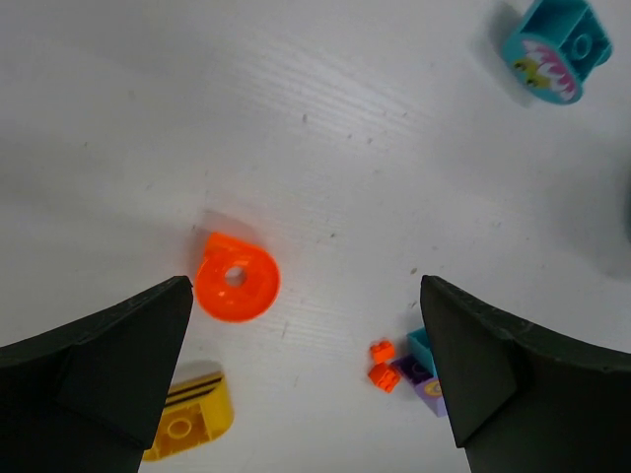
I want to know how far the spot at pixel (429, 23) is from the spot at pixel (574, 265).
A) 4 centimetres
B) 13 centimetres
C) 7 centimetres
D) 24 centimetres
D) 24 centimetres
I want to know how far the spot at pixel (318, 247) is from the spot at pixel (462, 420).
A) 2 centimetres
B) 3 centimetres
C) 7 centimetres
D) 15 centimetres
D) 15 centimetres
I want to know how far the spot at pixel (179, 284) is from the spot at pixel (132, 88).
A) 15 centimetres
B) 11 centimetres
B) 11 centimetres
Say the depth of the spot at pixel (345, 150).
A) 50 centimetres
B) 5 centimetres
C) 11 centimetres
D) 23 centimetres
D) 23 centimetres
